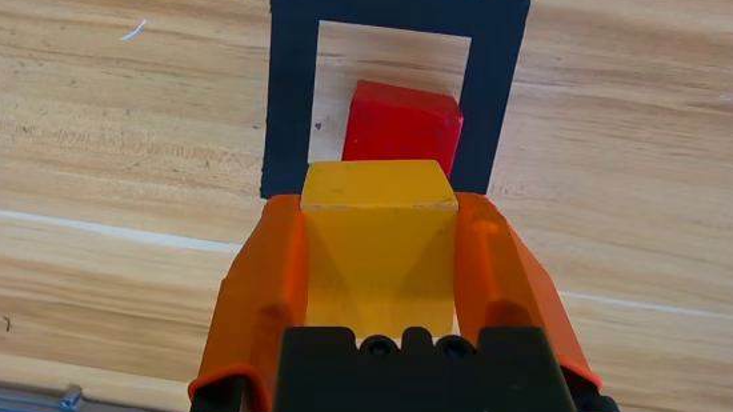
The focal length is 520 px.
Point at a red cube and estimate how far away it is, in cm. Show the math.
Location: (400, 123)
Opposite edges: (347, 119), (460, 137)
Span in the image = sqrt((460 - 347)^2 + (137 - 119)^2) = 114 px
Actual span: about 4.1 cm
Depth = focal length * actual span / span in the image = 520 * 4.1 / 114 = 18.7 cm
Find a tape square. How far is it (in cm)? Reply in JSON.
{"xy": [288, 79], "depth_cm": 22.4}
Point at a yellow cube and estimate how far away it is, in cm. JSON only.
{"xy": [376, 242], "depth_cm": 13.8}
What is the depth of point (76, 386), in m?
0.30
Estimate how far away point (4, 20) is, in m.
0.23
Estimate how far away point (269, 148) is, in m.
0.24
